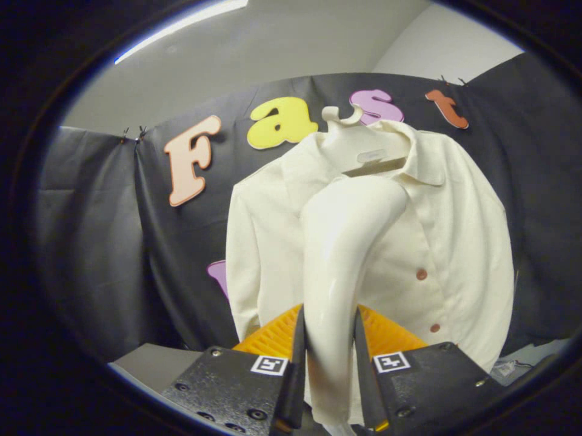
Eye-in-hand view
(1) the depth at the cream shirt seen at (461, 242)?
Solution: approximately 191mm
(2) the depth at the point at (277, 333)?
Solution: approximately 96mm
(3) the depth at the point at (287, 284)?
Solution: approximately 213mm
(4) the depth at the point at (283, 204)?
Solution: approximately 234mm
